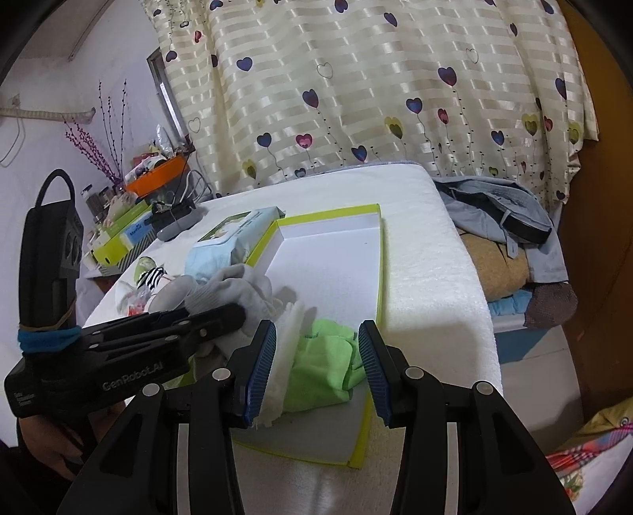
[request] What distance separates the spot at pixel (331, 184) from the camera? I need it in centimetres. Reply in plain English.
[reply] The spot at pixel (331, 184) is at a depth of 48.8 cm.
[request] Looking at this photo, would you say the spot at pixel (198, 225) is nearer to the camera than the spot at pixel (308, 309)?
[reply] No
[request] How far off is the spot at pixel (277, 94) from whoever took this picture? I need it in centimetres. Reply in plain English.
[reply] In this image, the depth of the spot at pixel (277, 94) is roughly 60.5 cm.
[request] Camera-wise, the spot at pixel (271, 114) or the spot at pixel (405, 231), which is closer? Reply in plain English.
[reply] Comparing the spot at pixel (271, 114) with the spot at pixel (405, 231), the nearer to the camera is the spot at pixel (405, 231).
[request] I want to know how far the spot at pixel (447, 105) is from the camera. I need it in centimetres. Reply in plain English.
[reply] The spot at pixel (447, 105) sits 52.7 cm from the camera.
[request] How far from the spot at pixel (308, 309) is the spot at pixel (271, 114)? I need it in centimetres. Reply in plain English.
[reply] The vector from the spot at pixel (271, 114) to the spot at pixel (308, 309) has a length of 65.6 cm.
